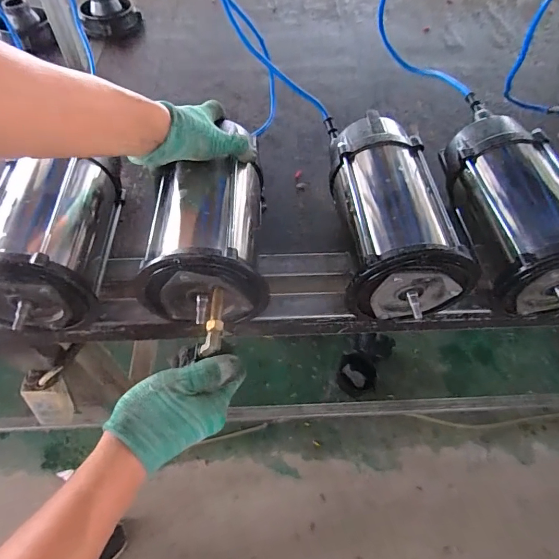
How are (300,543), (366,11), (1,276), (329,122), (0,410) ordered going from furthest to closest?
1. (0,410)
2. (300,543)
3. (366,11)
4. (329,122)
5. (1,276)

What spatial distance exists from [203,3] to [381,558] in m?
1.504

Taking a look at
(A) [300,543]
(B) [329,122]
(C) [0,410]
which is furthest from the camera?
(C) [0,410]

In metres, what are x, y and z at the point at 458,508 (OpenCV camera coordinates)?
(0.502, 0.641, 1.106)

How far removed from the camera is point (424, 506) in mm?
1109

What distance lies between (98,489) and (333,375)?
1079 mm

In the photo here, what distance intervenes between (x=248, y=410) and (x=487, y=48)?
3.358 feet

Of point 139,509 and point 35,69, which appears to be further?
point 139,509

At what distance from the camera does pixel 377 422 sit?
4.010ft

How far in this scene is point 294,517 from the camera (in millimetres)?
1096

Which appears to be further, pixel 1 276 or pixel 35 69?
pixel 1 276

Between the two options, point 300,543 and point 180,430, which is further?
point 300,543

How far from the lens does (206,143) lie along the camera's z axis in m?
0.437

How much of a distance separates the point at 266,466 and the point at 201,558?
0.276m

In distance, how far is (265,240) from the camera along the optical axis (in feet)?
1.857

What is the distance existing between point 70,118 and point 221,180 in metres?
0.178

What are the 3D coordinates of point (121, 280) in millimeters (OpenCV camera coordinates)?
(-211, 1, 527)

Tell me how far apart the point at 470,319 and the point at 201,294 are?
35.5 centimetres

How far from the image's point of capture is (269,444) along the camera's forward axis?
1192mm

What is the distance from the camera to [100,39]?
87.2 centimetres

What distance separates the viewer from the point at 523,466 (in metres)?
1.185

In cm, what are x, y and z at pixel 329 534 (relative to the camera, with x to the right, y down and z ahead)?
(13.8, 70.0, 108.1)

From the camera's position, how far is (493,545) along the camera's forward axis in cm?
107.2
